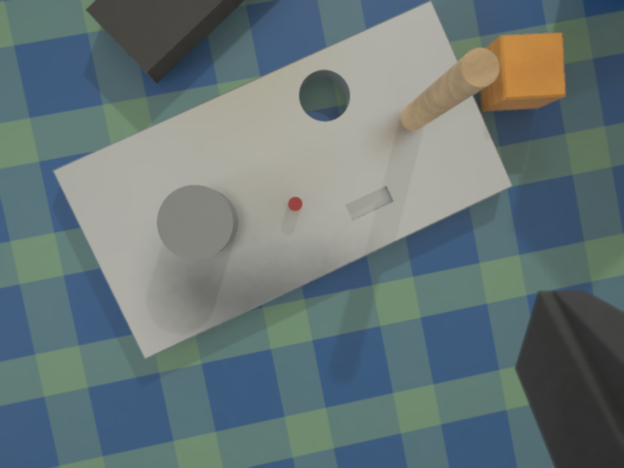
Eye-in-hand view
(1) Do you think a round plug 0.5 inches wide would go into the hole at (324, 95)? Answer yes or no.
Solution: Yes
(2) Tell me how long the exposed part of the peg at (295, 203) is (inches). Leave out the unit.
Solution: 0.3
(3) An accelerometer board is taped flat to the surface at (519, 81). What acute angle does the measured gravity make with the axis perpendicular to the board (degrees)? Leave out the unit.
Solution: 0
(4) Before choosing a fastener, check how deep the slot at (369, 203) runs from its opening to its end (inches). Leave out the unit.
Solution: 0.2
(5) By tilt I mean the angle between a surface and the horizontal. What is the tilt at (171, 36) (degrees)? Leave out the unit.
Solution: 0
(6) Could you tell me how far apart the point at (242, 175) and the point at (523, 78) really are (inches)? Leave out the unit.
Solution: 4.2
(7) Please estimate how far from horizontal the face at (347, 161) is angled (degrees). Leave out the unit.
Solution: 0
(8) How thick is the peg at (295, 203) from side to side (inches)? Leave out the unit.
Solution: 0.2
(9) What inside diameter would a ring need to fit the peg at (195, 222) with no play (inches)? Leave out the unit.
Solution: 1.0
